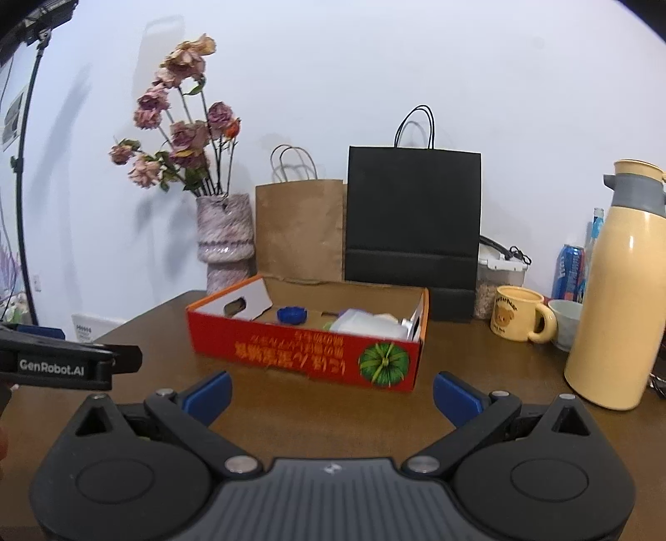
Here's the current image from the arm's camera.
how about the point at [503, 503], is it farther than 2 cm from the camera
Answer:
Yes.
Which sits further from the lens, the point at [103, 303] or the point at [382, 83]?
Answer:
The point at [103, 303].
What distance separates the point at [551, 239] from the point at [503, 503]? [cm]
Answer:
76.1 cm.
